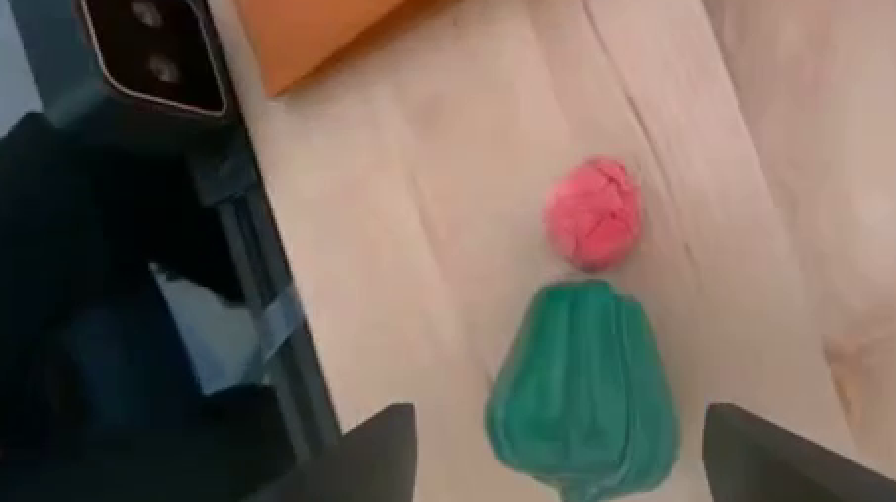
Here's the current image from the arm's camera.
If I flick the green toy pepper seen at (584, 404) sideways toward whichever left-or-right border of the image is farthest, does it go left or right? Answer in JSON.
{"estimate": "left"}

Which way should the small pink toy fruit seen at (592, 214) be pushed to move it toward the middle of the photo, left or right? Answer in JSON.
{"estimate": "left"}

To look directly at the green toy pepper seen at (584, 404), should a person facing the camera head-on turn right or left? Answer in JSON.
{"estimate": "left"}

